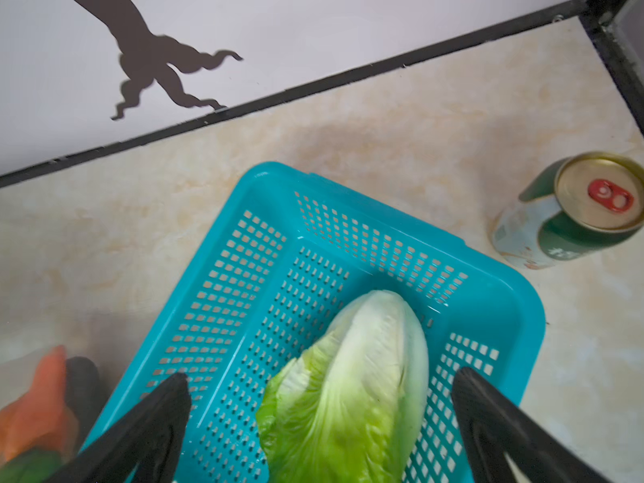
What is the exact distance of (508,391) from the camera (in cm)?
17.3

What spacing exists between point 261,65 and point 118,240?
0.331 m

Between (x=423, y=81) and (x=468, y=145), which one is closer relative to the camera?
(x=468, y=145)

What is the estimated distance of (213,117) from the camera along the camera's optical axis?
1.470 ft

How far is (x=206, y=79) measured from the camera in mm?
408

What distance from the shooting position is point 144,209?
0.417m

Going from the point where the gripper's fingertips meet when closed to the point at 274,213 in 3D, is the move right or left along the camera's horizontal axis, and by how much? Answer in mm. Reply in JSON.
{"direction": "left", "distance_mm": 50}

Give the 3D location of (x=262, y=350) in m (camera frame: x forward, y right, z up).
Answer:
(0.320, -0.070, -0.118)

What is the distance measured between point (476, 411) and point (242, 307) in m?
0.267

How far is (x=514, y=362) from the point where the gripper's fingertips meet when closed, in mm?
149

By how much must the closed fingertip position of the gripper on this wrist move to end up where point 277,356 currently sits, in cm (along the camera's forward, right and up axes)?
(21.8, -5.0, -7.6)

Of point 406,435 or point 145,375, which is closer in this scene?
point 406,435

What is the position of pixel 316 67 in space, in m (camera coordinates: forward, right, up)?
(0.402, -0.008, 0.249)

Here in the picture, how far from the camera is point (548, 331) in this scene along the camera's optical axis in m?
0.260

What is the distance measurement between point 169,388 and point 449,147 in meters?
0.346

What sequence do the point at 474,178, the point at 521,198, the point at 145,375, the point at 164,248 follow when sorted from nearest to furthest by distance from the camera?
the point at 521,198 < the point at 145,375 < the point at 474,178 < the point at 164,248

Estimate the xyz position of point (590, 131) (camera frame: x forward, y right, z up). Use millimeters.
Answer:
(291, 292, 113)

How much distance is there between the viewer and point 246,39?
0.363 metres

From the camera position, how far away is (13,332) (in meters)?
0.421

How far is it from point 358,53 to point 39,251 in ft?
1.957

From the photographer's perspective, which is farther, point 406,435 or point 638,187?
point 406,435

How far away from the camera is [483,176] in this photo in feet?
1.004

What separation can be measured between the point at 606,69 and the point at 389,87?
241 millimetres

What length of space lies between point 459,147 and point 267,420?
1.127ft

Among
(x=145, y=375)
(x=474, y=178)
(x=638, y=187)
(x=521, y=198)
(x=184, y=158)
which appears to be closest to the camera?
(x=638, y=187)

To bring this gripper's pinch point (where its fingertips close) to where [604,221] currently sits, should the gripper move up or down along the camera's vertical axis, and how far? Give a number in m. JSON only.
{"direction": "up", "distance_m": 0.058}

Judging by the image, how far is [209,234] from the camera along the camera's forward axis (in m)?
0.255
